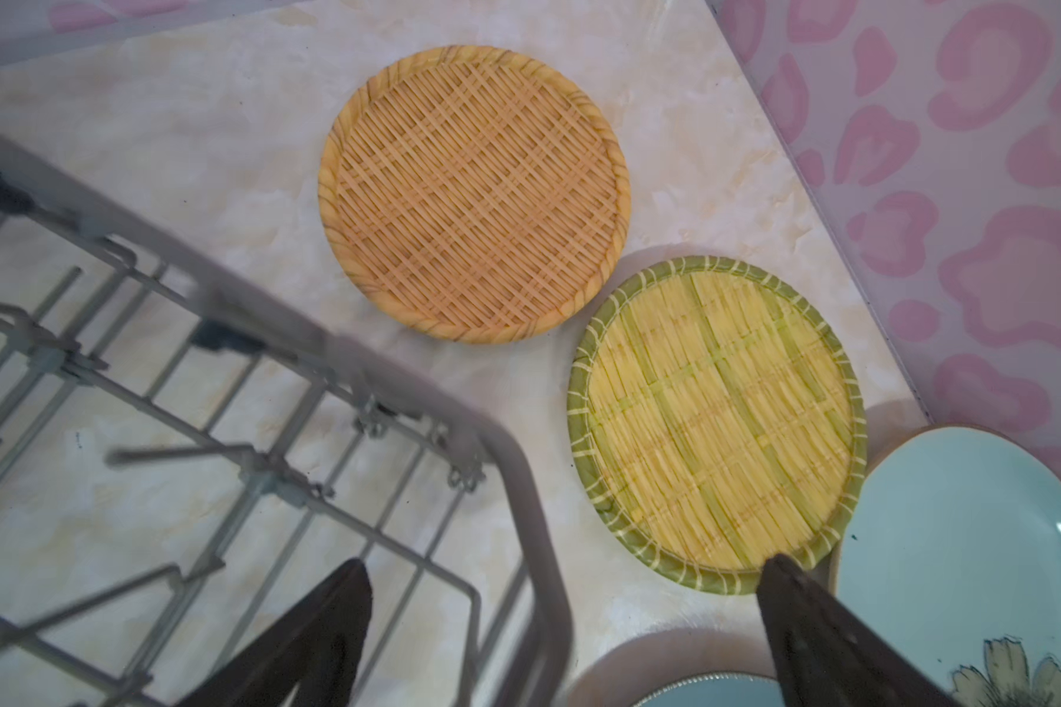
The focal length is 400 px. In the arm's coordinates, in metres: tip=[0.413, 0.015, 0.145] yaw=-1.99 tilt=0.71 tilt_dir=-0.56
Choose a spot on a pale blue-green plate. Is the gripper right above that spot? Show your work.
Pale blue-green plate: at (976, 558)
Going straight down, the gripper lands at: (530, 509)
Offset right in the picture: about 0.277 m
Offset up in the picture: about -0.031 m
Picture right, in the arm's axes = (cos(yaw), sin(yaw)) = (cos(-1.99), sin(-1.99)) = (-0.407, -0.913)
Picture up, in the arm's axes = (-sin(yaw), cos(yaw)) = (0.913, -0.407)
Move = offset right * picture right + offset up * picture up = 0.277 * (-0.407, -0.913) + (-0.031) * (0.913, -0.407) = (-0.141, -0.240) m
New position = tip + move = (0.413, 0.015) + (-0.141, -0.240) = (0.272, -0.225) m
Length of the move = sqrt((-0.141)^2 + (-0.240)^2) = 0.278 m
Lined up (within 0.02 m)? 0.278 >= 0.02, so no
